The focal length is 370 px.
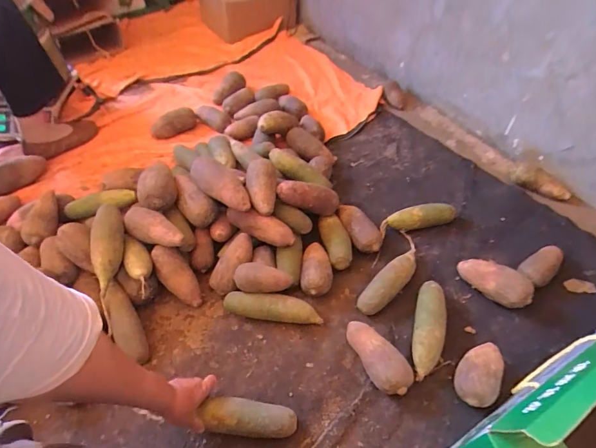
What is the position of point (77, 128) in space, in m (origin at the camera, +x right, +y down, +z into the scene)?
(-0.641, -0.276, 1.058)

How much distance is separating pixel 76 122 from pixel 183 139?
0.304 meters

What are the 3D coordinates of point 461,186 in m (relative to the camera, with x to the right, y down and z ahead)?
(0.448, -0.104, 1.034)

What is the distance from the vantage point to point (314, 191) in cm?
86.5

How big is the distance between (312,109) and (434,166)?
1.422ft

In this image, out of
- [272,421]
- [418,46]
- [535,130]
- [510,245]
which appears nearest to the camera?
[272,421]

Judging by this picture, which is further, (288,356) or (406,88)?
(406,88)

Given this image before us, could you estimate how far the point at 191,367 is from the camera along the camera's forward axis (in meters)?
0.733

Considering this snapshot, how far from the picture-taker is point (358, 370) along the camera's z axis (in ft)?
2.434

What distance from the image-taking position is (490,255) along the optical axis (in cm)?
90.4

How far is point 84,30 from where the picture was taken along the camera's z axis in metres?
1.154

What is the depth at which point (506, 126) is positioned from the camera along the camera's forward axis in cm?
106.4

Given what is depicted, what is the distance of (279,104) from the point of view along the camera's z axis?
3.800 feet

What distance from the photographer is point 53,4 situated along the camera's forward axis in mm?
1113

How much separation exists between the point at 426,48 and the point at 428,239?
642 mm

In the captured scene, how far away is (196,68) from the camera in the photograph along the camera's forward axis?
1.248 metres

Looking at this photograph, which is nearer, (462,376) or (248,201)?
(462,376)

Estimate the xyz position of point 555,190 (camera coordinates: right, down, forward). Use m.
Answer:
(0.670, -0.086, 0.984)

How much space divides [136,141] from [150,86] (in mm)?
273

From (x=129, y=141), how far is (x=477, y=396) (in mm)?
1060

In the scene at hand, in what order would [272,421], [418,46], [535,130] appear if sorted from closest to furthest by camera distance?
1. [272,421]
2. [535,130]
3. [418,46]

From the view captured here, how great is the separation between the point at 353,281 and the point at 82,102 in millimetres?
961
